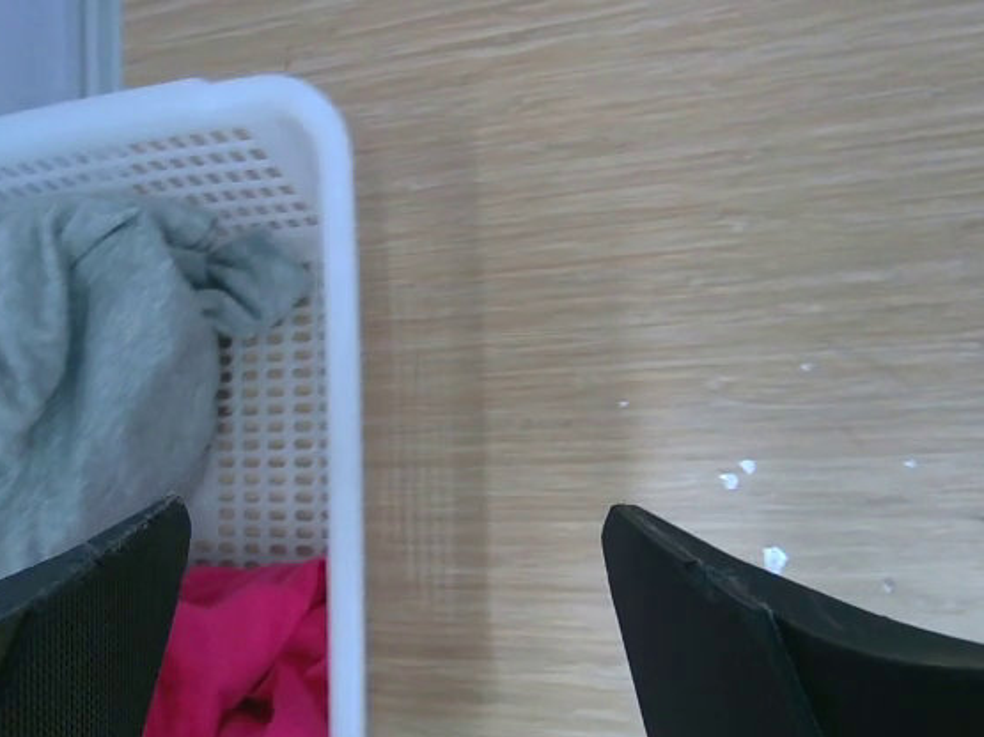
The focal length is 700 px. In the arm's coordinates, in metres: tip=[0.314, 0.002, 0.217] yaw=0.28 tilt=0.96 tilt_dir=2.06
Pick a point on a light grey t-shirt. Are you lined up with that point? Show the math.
Light grey t-shirt: pixel (27, 392)
Spot straight below the gripper: (519, 487)
Offset right in the picture ≈ -0.198 m
Offset up in the picture ≈ 0.041 m
Picture right, in the arm's axes = (cos(yaw), sin(yaw)) = (cos(0.28), sin(0.28)) = (0.961, 0.276)
Picture up, in the arm's axes = (-sin(yaw), cos(yaw)) = (-0.276, 0.961)
Move = offset right × picture right + offset up × picture up = -0.198 × (0.961, 0.276) + 0.041 × (-0.276, 0.961) = (-0.202, -0.015) m
New position = tip + move = (0.314, 0.002) + (-0.202, -0.015) = (0.112, -0.013) m
Distance to move = √((-0.202)² + (-0.015)²) = 0.203 m
Lined up (within 0.02 m)? 0.203 ≥ 0.02, so no
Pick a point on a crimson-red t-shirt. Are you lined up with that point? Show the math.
Crimson-red t-shirt: pixel (233, 727)
Spot straight below the gripper: (519, 487)
Offset right in the picture ≈ -0.106 m
Offset up in the picture ≈ -0.096 m
Picture right, in the arm's axes = (cos(yaw), sin(yaw)) = (cos(0.28), sin(0.28)) = (0.961, 0.276)
Picture up, in the arm's axes = (-sin(yaw), cos(yaw)) = (-0.276, 0.961)
Move = offset right × picture right + offset up × picture up = -0.106 × (0.961, 0.276) + (-0.096) × (-0.276, 0.961) = (-0.075, -0.122) m
New position = tip + move = (0.314, 0.002) + (-0.075, -0.122) = (0.239, -0.120) m
Distance to move = √((-0.075)² + (-0.122)²) = 0.143 m
Lined up (within 0.02 m)? 0.143 ≥ 0.02, so no
